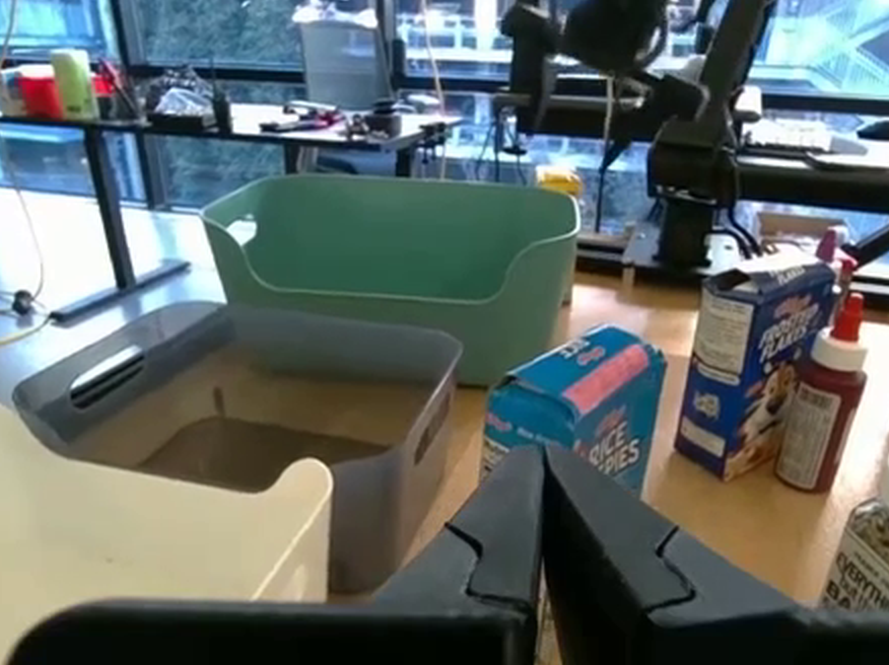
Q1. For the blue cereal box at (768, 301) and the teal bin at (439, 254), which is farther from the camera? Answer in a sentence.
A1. In this photo, of the blue cereal box at (768, 301) and the teal bin at (439, 254), the more distant one is the teal bin.

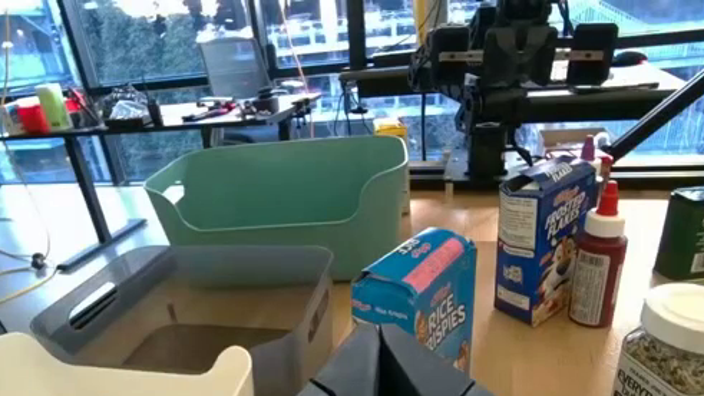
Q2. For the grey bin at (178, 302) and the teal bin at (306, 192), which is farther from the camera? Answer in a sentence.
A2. In this photo, of the grey bin at (178, 302) and the teal bin at (306, 192), the more distant one is the teal bin.

